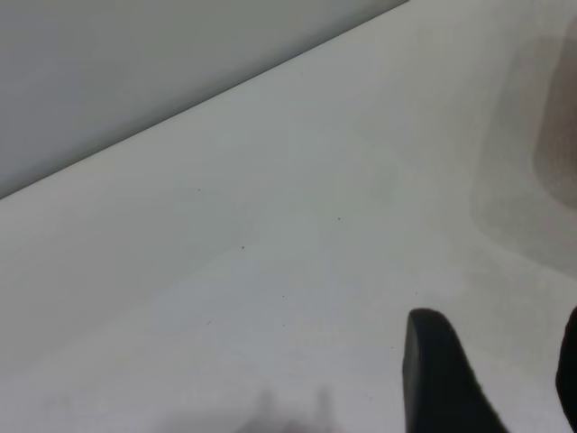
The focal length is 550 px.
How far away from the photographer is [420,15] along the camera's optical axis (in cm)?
52.4

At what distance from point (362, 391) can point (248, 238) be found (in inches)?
5.53

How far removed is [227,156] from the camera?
1.491 ft

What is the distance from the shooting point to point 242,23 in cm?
46.2

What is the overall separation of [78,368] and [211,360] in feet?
0.30

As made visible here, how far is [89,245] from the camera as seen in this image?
420 mm

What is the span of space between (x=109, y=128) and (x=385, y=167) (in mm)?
236

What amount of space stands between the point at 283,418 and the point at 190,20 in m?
0.30

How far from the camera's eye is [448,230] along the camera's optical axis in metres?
0.41

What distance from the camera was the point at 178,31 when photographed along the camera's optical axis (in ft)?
1.41

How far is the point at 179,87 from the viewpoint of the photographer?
48.2 cm

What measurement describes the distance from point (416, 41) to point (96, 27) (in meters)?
0.28

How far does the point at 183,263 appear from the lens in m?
0.41

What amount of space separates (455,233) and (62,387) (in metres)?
0.30

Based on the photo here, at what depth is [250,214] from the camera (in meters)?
0.43

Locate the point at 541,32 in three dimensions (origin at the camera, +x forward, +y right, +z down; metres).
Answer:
(0.517, 0.228, -0.177)

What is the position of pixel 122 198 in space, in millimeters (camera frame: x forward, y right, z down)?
(437, -136, -19)

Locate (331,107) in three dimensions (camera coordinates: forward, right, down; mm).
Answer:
(477, 32, -100)
